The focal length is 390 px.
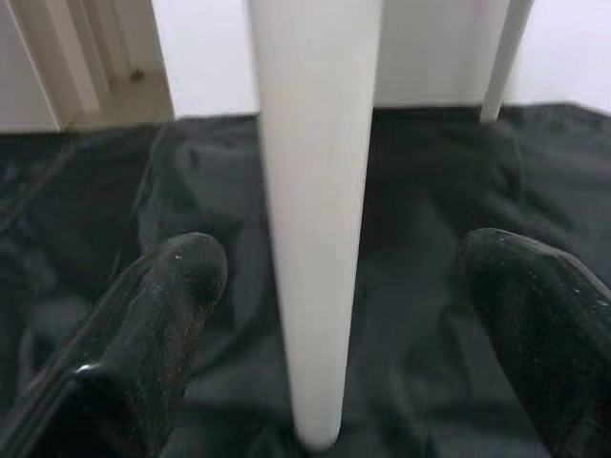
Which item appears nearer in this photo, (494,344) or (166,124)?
(494,344)

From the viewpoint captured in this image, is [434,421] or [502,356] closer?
[502,356]

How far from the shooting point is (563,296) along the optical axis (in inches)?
2.57

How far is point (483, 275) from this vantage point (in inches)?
3.49

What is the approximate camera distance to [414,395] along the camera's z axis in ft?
0.756

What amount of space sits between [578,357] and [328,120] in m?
0.075

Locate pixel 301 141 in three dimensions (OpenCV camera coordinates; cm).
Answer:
(-0.2, -2.4, 10.7)

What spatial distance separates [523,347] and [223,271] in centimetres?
7.2

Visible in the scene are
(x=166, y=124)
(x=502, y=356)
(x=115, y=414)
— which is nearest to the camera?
(x=115, y=414)

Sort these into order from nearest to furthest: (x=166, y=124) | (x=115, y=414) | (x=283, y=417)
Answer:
(x=115, y=414) < (x=283, y=417) < (x=166, y=124)

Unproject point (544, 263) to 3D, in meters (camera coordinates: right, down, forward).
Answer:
(0.044, 0.007, 0.072)

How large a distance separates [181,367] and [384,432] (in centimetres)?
17.7

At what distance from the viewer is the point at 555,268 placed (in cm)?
7.0

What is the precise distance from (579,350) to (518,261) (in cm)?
2.0

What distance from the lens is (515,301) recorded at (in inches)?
3.03

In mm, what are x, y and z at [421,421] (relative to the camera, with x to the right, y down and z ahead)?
(63, 110, 219)

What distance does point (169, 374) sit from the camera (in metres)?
0.068

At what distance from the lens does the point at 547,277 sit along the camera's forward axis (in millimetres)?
69

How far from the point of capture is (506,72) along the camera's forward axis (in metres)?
0.537

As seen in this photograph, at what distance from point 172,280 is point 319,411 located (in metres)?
0.134

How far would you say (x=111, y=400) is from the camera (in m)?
0.058

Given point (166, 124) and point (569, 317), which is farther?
point (166, 124)
